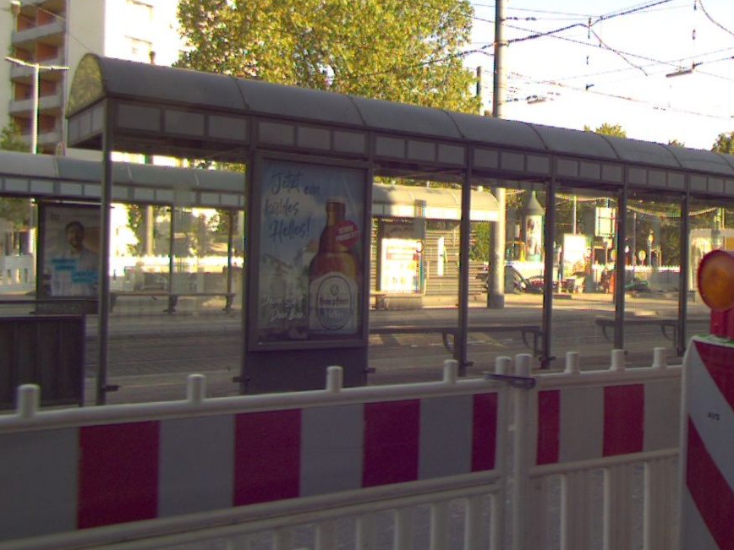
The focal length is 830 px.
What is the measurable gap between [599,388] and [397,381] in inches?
86.0

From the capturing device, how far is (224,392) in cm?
816

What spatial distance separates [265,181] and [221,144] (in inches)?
29.7

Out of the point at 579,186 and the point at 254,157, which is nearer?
the point at 254,157

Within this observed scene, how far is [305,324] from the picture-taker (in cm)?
848

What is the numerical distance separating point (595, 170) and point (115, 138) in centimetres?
598

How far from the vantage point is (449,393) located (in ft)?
27.6

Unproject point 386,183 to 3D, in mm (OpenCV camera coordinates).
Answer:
(490, -2116, 19978)

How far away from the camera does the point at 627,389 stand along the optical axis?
28.5 ft

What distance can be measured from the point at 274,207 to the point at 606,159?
4731 millimetres

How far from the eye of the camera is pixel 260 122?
820cm

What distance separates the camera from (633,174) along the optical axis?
10.9m

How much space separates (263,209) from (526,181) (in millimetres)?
5049

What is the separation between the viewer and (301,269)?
846 cm

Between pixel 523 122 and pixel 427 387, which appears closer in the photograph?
pixel 427 387

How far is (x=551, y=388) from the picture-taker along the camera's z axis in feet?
28.8

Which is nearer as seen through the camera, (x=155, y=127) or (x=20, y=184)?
(x=155, y=127)

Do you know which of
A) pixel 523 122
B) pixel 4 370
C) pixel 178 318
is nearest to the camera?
pixel 4 370

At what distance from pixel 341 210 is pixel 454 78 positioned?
123 feet

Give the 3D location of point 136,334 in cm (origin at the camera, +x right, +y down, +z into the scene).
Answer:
(-402, 99, 1532)

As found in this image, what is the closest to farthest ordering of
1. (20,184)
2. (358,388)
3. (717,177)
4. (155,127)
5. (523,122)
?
1. (155,127)
2. (358,388)
3. (523,122)
4. (717,177)
5. (20,184)

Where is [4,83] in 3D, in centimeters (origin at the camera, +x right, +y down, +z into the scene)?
(-2989, -1542, 7286)

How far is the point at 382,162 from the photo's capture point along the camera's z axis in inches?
426
